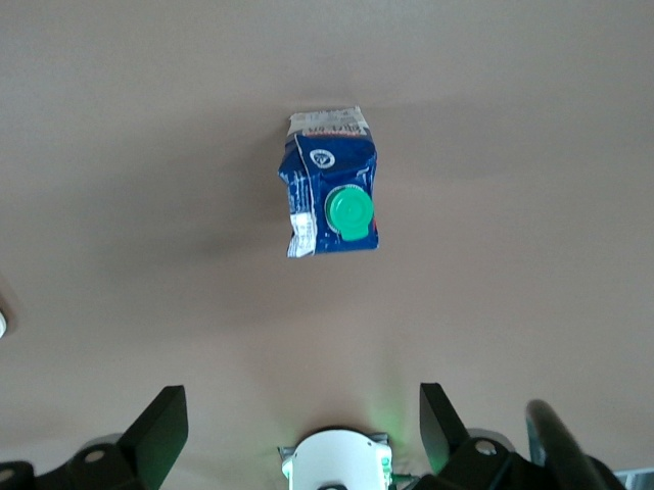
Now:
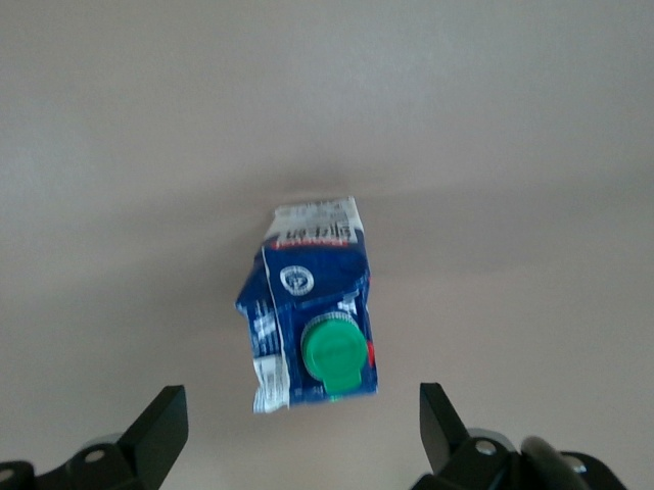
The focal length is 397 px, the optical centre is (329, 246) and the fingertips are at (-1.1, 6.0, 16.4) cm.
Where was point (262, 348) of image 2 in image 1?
[297, 206]
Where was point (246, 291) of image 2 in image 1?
[286, 163]
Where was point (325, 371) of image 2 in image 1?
[342, 224]
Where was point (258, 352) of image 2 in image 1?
[294, 209]
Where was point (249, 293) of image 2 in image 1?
[288, 165]
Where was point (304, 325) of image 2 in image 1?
[327, 192]
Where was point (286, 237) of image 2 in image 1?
[309, 131]
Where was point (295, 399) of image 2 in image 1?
[319, 247]
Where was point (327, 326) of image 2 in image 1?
[345, 192]
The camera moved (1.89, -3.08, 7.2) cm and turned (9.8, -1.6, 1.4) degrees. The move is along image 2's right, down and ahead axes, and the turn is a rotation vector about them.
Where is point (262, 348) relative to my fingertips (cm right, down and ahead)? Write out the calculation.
In image 1: (297, 206)
Lens distortion: small
With the camera's turn undone = (297, 206) rotated by (-9.8, 1.6, -1.4) degrees = (308, 275)
Disparity in y = 275 - 348 = -73 px
Pixels from centre = 275 - 246 = 29 px
Depth = (focal length * move down - pixels from centre * move ahead) / disparity = (397 * (-3.08) - 29 * 7.2) / (-73) = (-1222.76 - 208.8) / (-73) = -1431.56 / (-73) = 19.6 cm
Right of the camera = (x - centre x) * depth / focal length = (262 - 329) * 19.6 / 397 = -3.3 cm
Down from the camera = (y - centre y) * depth / focal length = (348 - 246) * 19.6 / 397 = 5.0 cm
From the fingertips = (right, down, depth) - fingertips = (-3.3, 5.0, 19.6) - (-1.1, 6.0, 16.4) = (-2.2, -1.0, 3.2) cm
Between the fingers? no
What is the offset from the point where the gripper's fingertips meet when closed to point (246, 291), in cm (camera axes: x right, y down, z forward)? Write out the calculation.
In image 1: (286, 163)
Lens distortion: small
With the camera's turn undone = (286, 163) rotated by (-9.8, 1.6, -1.4) degrees = (297, 233)
Disparity in y = 233 - 291 = -58 px
Pixels from centre = 233 - 246 = -13 px
Depth = (focal length * move down - pixels from centre * move ahead) / disparity = (397 * (-3.08) - (-13) * 7.2) / (-58) = (-1222.76 - (-93.6)) / (-58) = -1129.16 / (-58) = 19.5 cm
Right of the camera = (x - centre x) * depth / focal length = (246 - 329) * 19.5 / 397 = -4.1 cm
Down from the camera = (y - centre y) * depth / focal length = (291 - 246) * 19.5 / 397 = 2.2 cm
From the fingertips = (right, down, depth) - fingertips = (-4.1, 2.2, 19.5) - (-1.1, 6.0, 16.4) = (-3.0, -3.8, 3.1) cm
Between the fingers? no
